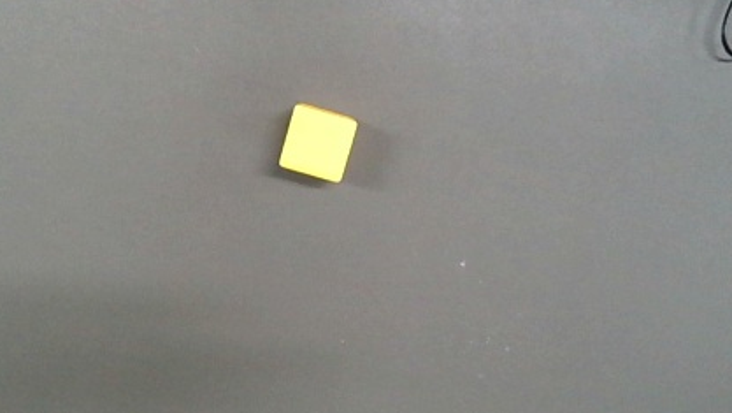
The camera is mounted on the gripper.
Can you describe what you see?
I see a plain grey surface with a small yellow block on it and part of a thin black loop at the edge of the view.
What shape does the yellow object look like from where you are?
A square with rounded corners
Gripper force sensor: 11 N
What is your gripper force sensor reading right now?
My gripper force sensor reads 11 N.
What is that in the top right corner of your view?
It is part of a thin, dark, curved object that looks like a cable or loop.
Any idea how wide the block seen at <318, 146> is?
0.053 m
